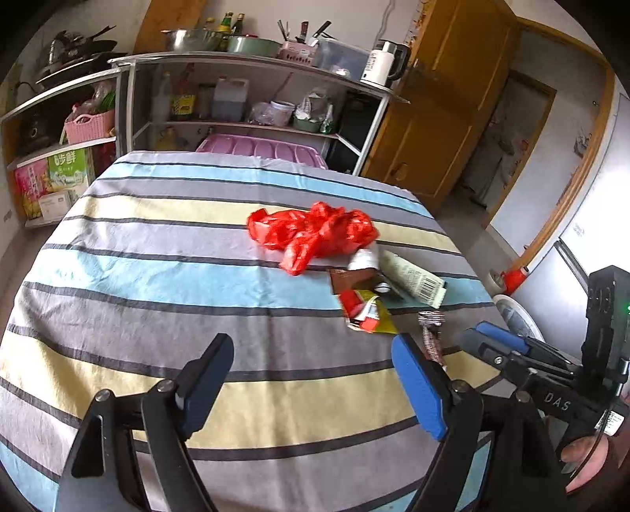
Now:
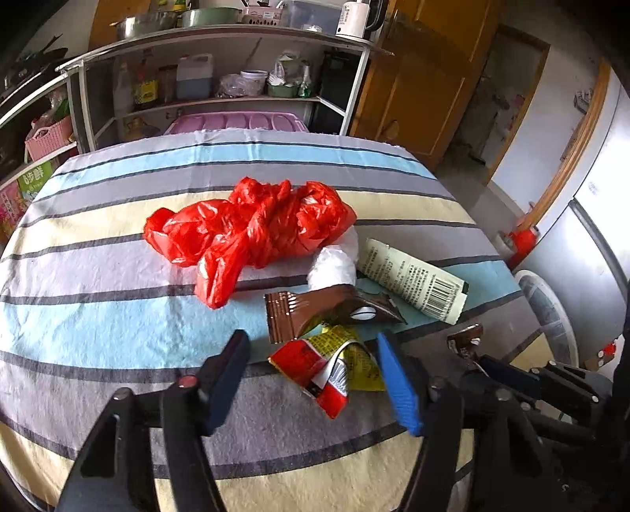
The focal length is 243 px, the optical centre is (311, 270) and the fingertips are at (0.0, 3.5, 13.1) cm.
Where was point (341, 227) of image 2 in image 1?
[370, 239]
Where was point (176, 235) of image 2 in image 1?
[274, 227]
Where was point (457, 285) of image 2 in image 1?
[439, 282]
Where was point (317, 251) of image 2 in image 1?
[354, 252]
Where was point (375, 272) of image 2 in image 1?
[388, 271]
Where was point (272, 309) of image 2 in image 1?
[333, 277]
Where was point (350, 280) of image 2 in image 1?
[375, 269]
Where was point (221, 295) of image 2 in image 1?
[301, 266]
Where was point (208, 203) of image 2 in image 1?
[297, 212]
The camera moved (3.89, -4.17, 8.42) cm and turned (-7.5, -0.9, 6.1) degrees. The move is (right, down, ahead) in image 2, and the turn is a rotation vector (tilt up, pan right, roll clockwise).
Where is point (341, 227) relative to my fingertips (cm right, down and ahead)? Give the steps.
Same point in image 1: (370, 239)
Lens distortion: too large to triangulate
Depth ≈ 13.6 cm
Right of the camera = (x - centre x) * depth / focal length = (341 - 311) * 13.6 / 243 = 1.7 cm
Down from the camera = (y - centre y) * depth / focal length = (227 - 270) * 13.6 / 243 = -2.4 cm
Offset = (right, down, depth) - fingertips = (1.7, -2.4, 13.6) - (0.0, 3.5, 13.1) = (1.7, -5.9, 0.5) cm
Between the fingers? no
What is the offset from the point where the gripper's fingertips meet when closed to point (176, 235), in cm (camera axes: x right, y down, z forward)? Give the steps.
Same point in image 1: (274, 227)
Lens distortion: too large to triangulate
Depth ≈ 11.5 cm
Right of the camera ≈ -7.2 cm
Down from the camera ≈ -1.9 cm
Offset = (right, down, depth) - fingertips = (-7.2, -1.9, 11.5) - (0.0, 3.5, 13.1) = (-7.2, -5.4, -1.6) cm
Between the fingers? no
